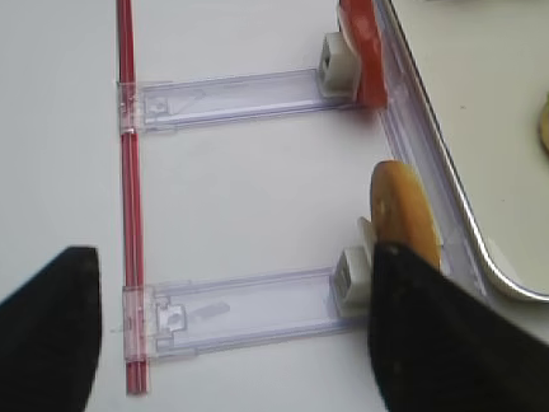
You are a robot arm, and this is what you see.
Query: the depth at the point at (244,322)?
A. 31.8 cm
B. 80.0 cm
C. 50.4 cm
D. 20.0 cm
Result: A
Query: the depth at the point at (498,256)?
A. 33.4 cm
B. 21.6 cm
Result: A
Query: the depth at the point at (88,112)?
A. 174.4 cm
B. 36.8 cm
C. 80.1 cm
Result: B
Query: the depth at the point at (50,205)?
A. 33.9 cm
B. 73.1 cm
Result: A
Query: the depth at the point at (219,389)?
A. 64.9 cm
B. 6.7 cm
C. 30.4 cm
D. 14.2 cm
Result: C
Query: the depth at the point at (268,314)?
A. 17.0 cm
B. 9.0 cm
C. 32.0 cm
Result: C
